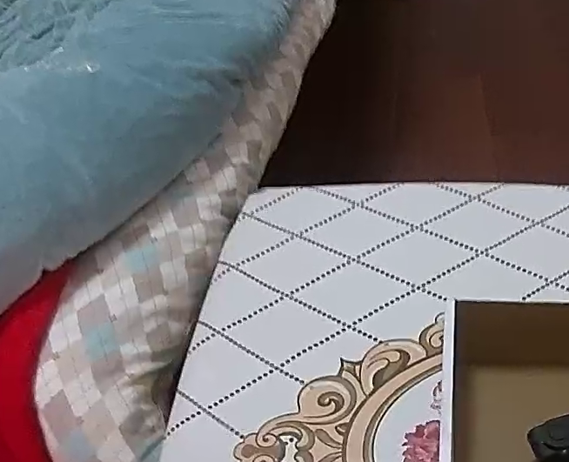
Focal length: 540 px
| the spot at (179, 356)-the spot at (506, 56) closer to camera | the spot at (179, 356) |
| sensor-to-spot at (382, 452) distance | 32 cm |
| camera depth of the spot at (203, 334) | 42 cm |
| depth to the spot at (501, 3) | 185 cm |
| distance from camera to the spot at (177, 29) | 56 cm |
